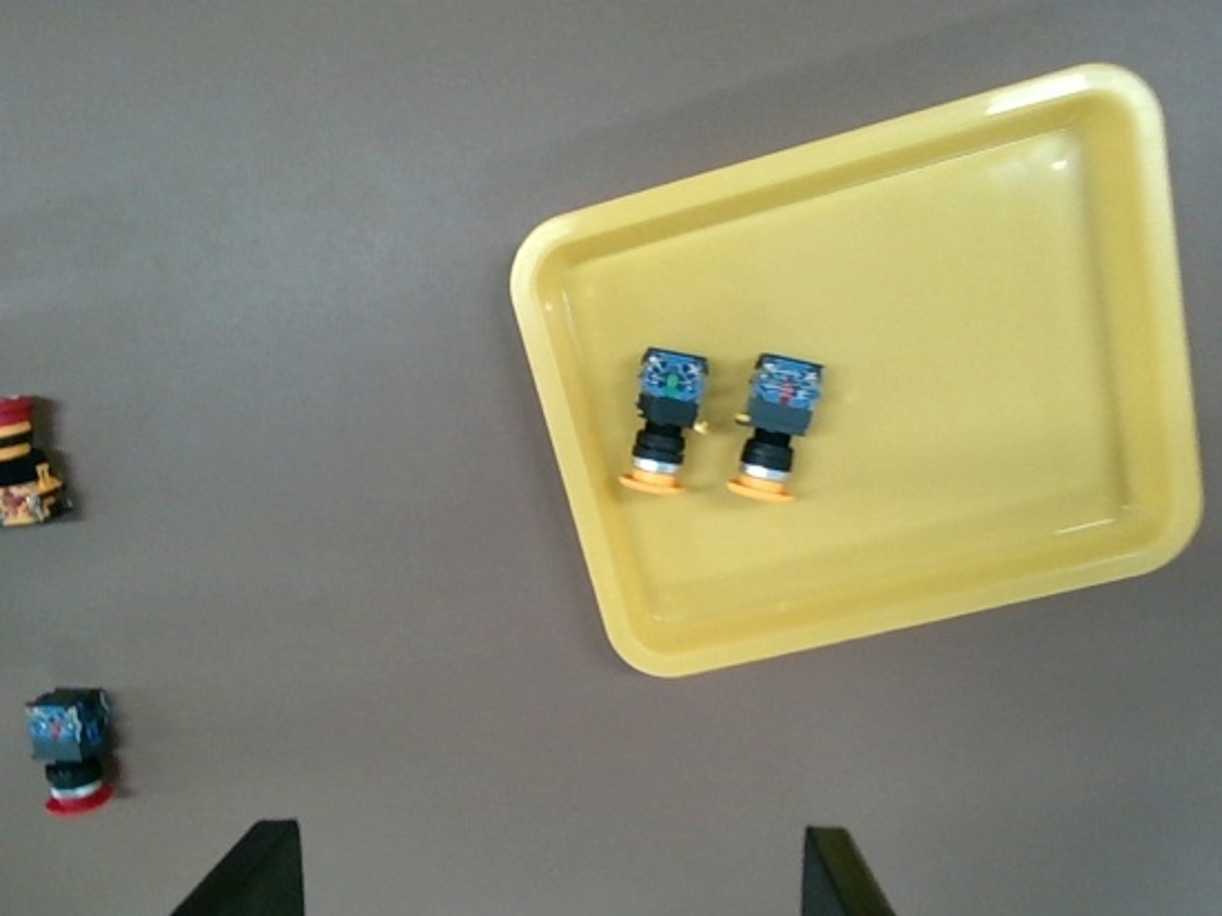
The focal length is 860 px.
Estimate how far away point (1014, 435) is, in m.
0.484
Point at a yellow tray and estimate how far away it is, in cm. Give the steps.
Location: (965, 256)
Edges: (561, 473), (1178, 300)
Apparent size = √((1178 - 561)² + (473 - 300)²) = 641 px
Actual size ≈ 33.4 cm
Depth = focal length · actual size / apparent size = 860 · 33.4 / 641 = 44.8 cm
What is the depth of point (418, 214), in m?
0.475
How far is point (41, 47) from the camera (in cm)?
46.5
